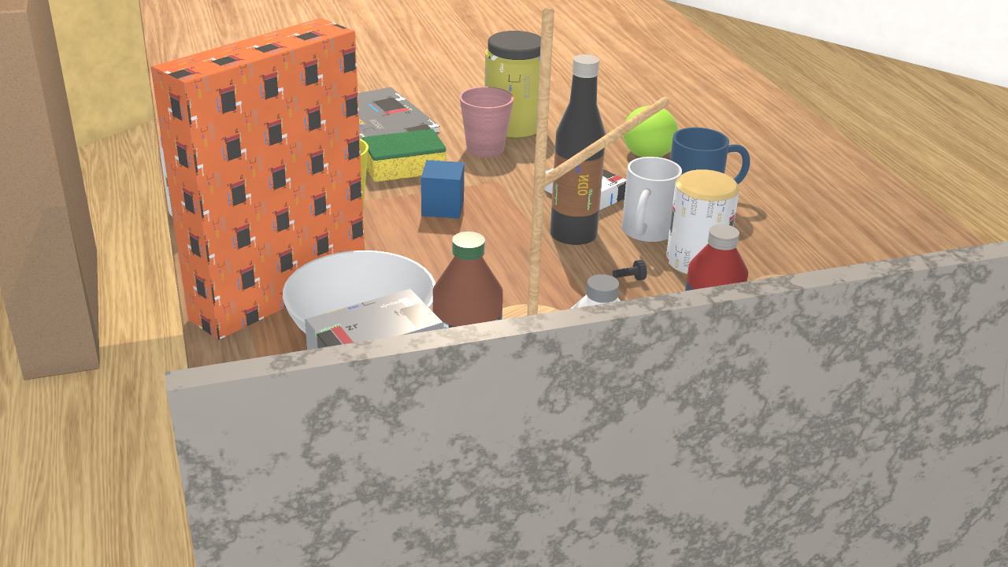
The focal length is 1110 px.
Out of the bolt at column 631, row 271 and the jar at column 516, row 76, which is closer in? the bolt
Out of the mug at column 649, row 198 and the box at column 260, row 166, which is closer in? the box
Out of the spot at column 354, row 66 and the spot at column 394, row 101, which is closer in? the spot at column 354, row 66
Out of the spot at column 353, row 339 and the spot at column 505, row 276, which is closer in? the spot at column 353, row 339
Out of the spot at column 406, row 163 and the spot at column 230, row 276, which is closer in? the spot at column 230, row 276
